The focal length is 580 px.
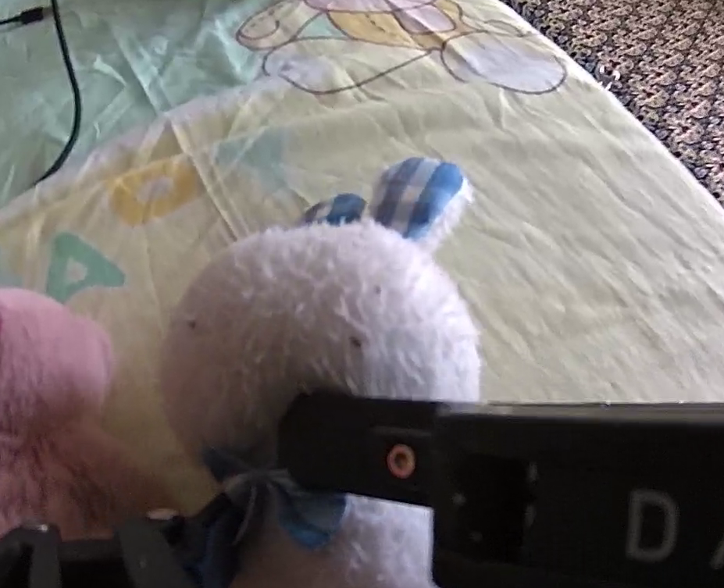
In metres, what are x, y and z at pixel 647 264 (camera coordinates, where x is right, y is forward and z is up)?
(0.114, 0.214, 0.014)

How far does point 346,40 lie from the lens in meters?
0.290

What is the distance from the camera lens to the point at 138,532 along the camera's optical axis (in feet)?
0.292

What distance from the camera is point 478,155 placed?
242 millimetres

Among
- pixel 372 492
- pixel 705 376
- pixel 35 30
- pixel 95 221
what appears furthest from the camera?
pixel 35 30

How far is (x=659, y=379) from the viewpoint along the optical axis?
186mm

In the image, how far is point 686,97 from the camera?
48.6 centimetres

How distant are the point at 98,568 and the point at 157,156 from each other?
19.0cm

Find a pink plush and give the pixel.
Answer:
[2,392]

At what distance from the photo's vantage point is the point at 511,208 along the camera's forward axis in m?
0.227

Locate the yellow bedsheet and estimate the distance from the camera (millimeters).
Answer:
(597, 235), 221 millimeters

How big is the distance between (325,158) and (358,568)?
6.83 inches

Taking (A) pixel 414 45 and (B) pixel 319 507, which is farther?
(A) pixel 414 45

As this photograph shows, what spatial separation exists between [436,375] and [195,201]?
14.7 centimetres

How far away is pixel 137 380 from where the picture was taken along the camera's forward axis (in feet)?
0.601

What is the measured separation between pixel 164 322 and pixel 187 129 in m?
0.097

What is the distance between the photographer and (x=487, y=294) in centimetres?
20.4

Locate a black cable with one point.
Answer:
(66, 62)

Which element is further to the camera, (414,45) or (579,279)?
(414,45)

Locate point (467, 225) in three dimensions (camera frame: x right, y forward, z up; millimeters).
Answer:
(40, 221, 27)

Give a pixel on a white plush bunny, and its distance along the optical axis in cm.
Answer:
(323, 329), 11.0 cm
